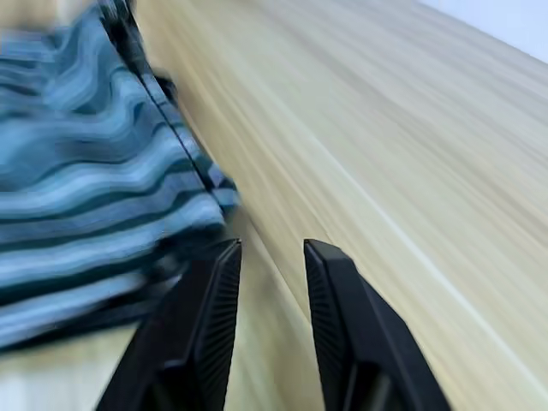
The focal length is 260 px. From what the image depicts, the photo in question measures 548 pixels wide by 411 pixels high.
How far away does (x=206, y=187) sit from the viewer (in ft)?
0.463

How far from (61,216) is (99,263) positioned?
35 mm

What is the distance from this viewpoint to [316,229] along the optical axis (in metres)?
0.153

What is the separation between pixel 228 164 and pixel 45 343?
12.6 centimetres

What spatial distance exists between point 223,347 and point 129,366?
0.075ft

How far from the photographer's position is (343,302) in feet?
0.207

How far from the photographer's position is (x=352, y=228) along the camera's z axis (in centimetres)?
15.6

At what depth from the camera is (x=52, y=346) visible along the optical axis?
106 millimetres

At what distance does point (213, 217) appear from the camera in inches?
4.99

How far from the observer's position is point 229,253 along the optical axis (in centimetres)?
8.6

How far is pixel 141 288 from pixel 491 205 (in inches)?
8.93

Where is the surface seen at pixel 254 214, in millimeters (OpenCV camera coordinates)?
(-11, -3, 149)

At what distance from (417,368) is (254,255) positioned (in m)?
0.090

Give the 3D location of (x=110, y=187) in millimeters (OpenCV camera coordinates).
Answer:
(-86, -17, 137)

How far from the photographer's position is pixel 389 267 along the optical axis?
144 mm

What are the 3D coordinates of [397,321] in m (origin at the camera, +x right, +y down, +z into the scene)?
(0.029, 0.024, 0.062)

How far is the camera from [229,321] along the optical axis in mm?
78
